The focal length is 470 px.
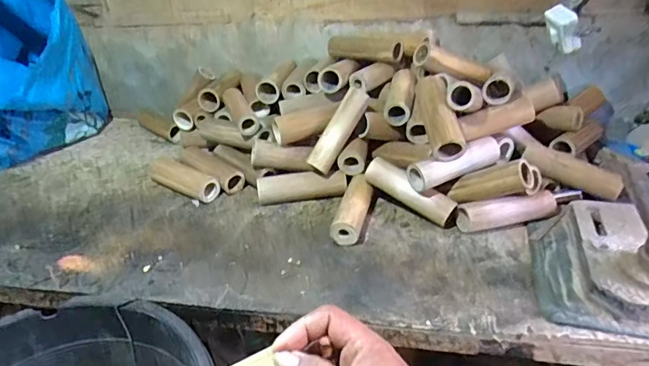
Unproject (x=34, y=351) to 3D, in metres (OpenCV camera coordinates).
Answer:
(-0.474, 0.275, 0.771)

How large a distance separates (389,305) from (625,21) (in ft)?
2.658

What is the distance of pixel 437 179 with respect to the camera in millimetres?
880

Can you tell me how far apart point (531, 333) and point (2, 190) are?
44.58 inches

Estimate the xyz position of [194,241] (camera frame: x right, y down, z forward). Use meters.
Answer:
(-0.246, 0.110, 0.892)

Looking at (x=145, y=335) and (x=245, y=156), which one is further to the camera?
(x=245, y=156)

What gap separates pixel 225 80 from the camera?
120.0 centimetres

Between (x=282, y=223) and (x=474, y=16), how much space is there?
664mm

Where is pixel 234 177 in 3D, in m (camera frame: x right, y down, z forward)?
(-0.192, -0.013, 1.014)

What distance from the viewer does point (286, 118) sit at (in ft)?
3.105

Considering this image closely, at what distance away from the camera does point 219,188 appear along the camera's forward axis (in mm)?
998

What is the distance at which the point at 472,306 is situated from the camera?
2.308 ft

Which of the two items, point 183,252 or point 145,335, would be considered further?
point 183,252

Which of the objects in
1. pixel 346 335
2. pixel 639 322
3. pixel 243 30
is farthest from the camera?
pixel 243 30

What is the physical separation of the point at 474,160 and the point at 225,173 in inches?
20.10

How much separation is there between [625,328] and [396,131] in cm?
52.3

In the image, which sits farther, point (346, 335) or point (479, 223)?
point (479, 223)

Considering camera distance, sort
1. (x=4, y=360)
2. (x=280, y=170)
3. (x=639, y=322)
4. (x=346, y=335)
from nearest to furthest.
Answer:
(x=346, y=335) < (x=639, y=322) < (x=4, y=360) < (x=280, y=170)

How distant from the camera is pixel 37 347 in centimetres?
77.1

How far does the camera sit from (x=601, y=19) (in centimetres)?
104.5

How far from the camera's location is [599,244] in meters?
0.755

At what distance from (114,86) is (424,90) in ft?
3.096

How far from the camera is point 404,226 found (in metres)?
0.894
